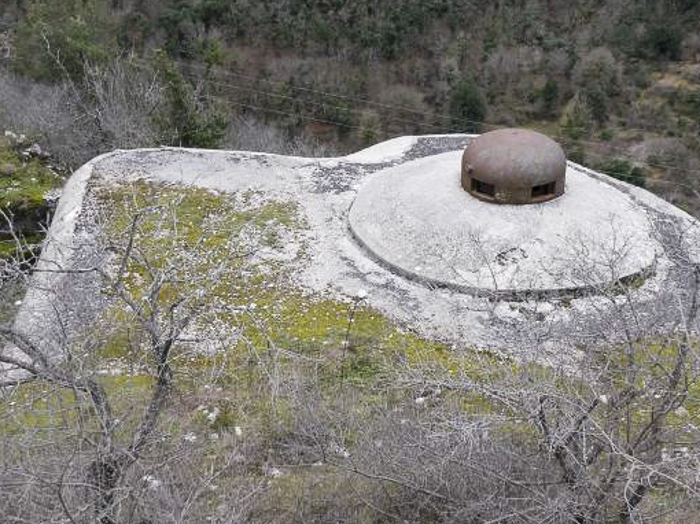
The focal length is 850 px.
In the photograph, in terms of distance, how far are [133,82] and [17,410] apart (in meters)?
14.8

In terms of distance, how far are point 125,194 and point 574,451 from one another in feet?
37.0

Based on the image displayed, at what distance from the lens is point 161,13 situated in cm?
3485

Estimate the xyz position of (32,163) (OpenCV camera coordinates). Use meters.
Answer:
(-7.35, -2.26, 19.93)

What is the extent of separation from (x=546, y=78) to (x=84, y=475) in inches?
1258

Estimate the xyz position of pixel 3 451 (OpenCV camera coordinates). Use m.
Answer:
(-3.29, 1.81, 8.14)

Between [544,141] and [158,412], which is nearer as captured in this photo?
[158,412]

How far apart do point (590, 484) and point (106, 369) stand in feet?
23.5

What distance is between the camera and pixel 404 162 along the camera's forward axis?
18.2m

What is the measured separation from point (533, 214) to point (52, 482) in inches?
409

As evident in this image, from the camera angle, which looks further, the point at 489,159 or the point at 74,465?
the point at 489,159

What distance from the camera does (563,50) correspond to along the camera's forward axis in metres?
36.1

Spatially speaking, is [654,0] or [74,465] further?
[654,0]

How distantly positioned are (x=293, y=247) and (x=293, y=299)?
5.35 ft

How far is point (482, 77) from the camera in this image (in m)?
35.6

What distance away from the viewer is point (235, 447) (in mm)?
10499

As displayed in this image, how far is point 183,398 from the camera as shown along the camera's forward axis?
11.4 meters

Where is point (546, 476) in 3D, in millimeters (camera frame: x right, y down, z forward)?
(1944, 2120, 8332)

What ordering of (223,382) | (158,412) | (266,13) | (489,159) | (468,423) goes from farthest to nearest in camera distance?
(266,13), (489,159), (223,382), (468,423), (158,412)

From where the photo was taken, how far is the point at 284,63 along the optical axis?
115 ft

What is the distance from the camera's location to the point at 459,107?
108 feet

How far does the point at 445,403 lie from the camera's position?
1054 centimetres

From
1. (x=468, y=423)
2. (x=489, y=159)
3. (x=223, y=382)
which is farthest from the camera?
(x=489, y=159)
